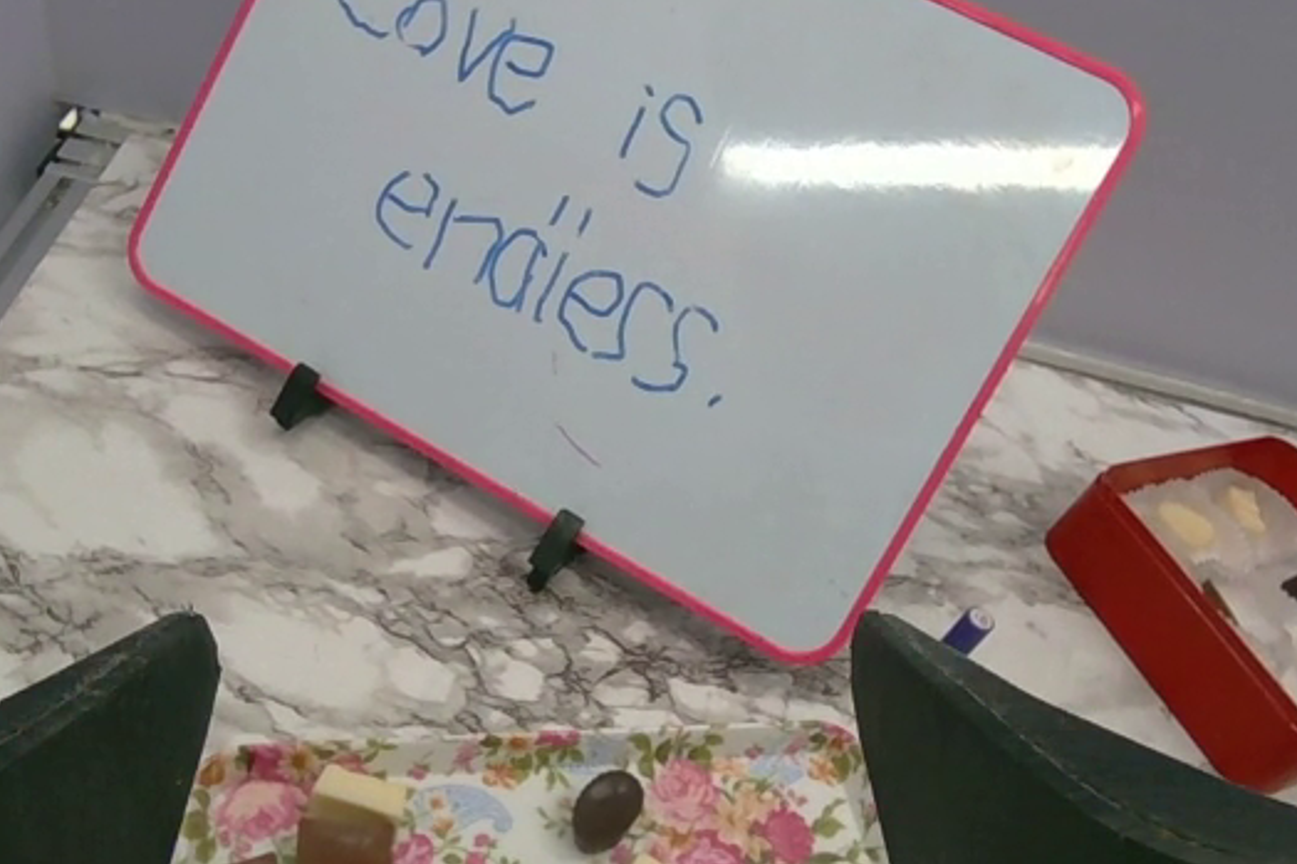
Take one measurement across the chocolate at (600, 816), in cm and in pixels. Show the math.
Actual span ≈ 3.5 cm
Opposite edges: (577, 848), (630, 776)
Apparent span = sqrt((630 - 577)^2 + (848 - 776)^2) = 89 px
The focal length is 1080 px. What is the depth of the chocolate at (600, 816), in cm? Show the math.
Depth = focal length * actual span / apparent span = 1080 * 3.5 / 89 = 42.5 cm
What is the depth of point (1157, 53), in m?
0.64
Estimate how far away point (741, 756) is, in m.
0.49
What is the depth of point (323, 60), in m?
0.54
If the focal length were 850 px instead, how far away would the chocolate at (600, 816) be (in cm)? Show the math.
Depth = focal length * actual span / apparent span = 850 * 3.5 / 89 = 33.4 cm
